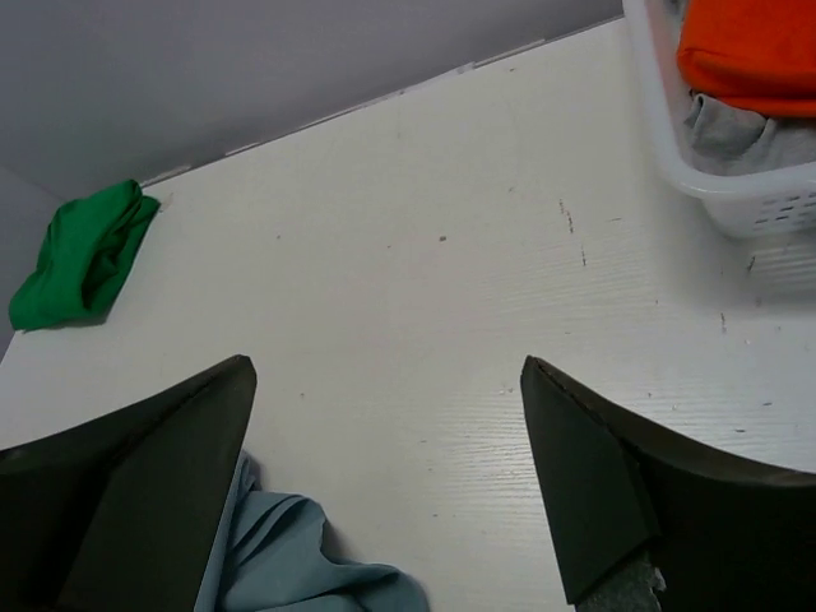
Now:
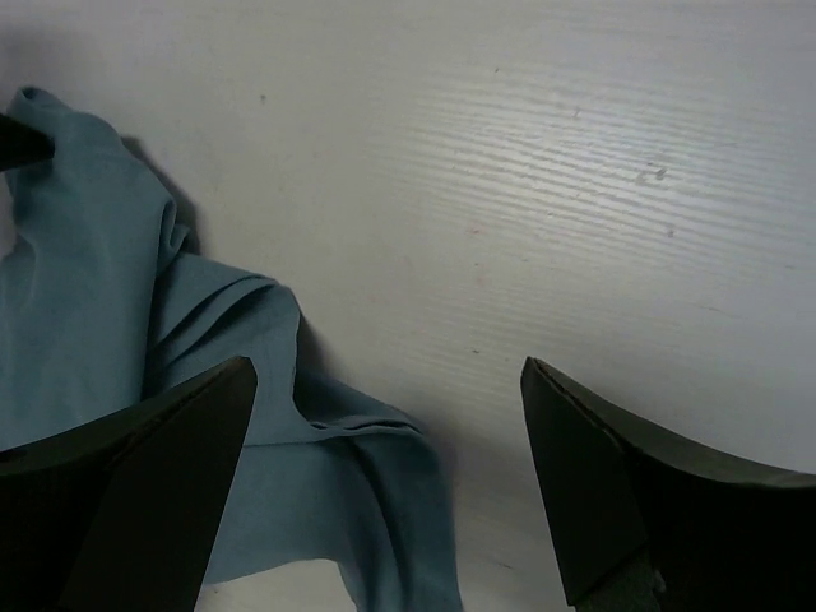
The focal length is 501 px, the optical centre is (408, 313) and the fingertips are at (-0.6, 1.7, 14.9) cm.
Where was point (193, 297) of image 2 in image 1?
[256, 515]
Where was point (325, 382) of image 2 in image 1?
[343, 560]
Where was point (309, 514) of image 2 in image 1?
out of view
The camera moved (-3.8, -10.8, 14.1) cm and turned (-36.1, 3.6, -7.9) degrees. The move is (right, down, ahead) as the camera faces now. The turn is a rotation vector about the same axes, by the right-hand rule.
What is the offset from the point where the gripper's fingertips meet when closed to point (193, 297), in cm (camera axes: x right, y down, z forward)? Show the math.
Match in image 1: (256, 515)
Lens distortion: small
With the camera's turn undone = (256, 515) rotated by (36.1, -3.6, 7.9) degrees = (222, 163)
Disparity in y = 163 − 297 = -134 px
Pixels from centre = 163 − 313 = -150 px
Depth = (focal length × move down − pixels from centre × move ahead) / disparity = (501 × (-10.8) − (-150) × 14.1) / (-134) = (-5410.8 − (-2115)) / (-134) = -3295.8 / (-134) = 24.6 cm
Right of the camera = (x − centre x) × depth / focal length = (193 − 408) × 24.6 / 501 = -10.6 cm
Down from the camera = (y − centre y) × depth / focal length = (297 − 313) × 24.6 / 501 = -0.8 cm
Offset = (right, down, depth) − fingertips = (-10.6, -0.8, 24.6) − (-0.6, 1.7, 14.9) = (-10.0, -2.5, 9.7) cm
Between the fingers? no
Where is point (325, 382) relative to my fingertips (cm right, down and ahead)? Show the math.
Match in image 1: (343, 560)
Lens distortion: small
With the camera's turn undone = (343, 560) rotated by (36.1, -3.6, 7.9) degrees = (307, 215)
Disparity in y = 215 − 382 = -167 px
Pixels from centre = 215 − 313 = -98 px
Depth = (focal length × move down − pixels from centre × move ahead) / disparity = (501 × (-10.8) − (-98) × 14.1) / (-167) = (-5410.8 − (-1381.8)) / (-167) = -4029 / (-167) = 24.1 cm
Right of the camera = (x − centre x) × depth / focal length = (325 − 408) × 24.1 / 501 = -4.0 cm
Down from the camera = (y − centre y) × depth / focal length = (382 − 313) × 24.1 / 501 = 3.3 cm
Offset = (right, down, depth) − fingertips = (-4.0, 3.3, 24.1) − (-0.6, 1.7, 14.9) = (-3.4, 1.6, 9.2) cm
Between the fingers? no
